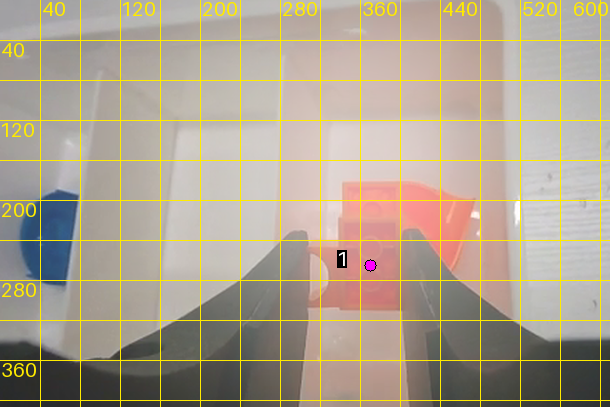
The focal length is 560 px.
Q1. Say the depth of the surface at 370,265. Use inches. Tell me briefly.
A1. Estimated at 5.5 inches.

